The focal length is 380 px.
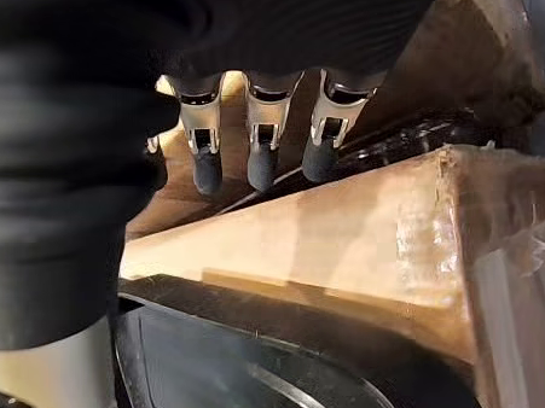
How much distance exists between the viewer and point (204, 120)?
0.141m

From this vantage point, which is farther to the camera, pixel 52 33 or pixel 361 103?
pixel 361 103

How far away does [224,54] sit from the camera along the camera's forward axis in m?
0.076

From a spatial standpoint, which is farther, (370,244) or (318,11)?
(370,244)

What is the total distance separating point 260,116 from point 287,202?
0.189 ft

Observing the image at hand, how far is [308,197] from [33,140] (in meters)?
0.142

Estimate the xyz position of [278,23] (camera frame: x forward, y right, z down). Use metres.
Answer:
(0.069, 0.001, -0.031)

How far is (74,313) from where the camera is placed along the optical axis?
58 mm

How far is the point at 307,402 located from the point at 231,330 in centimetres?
3.9

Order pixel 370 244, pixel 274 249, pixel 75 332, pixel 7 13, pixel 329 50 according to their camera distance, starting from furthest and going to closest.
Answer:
1. pixel 274 249
2. pixel 370 244
3. pixel 329 50
4. pixel 75 332
5. pixel 7 13

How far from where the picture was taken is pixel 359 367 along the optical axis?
11.1 cm

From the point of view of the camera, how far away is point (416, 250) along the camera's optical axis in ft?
0.439

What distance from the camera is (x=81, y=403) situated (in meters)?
0.065

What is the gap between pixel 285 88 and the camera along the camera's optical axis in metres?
0.125

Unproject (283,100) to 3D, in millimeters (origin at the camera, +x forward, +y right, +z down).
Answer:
(134, 3, -35)

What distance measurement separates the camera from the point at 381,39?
0.080m

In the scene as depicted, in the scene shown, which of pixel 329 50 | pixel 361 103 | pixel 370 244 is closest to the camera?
pixel 329 50

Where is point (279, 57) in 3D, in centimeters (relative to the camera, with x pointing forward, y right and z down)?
(7.9, 0.1, -2.9)

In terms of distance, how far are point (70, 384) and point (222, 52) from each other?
6.7 cm

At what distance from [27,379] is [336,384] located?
0.290 ft

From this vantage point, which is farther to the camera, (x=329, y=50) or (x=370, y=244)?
(x=370, y=244)

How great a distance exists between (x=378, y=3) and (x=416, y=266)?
0.089 meters

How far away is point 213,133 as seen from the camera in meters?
0.150
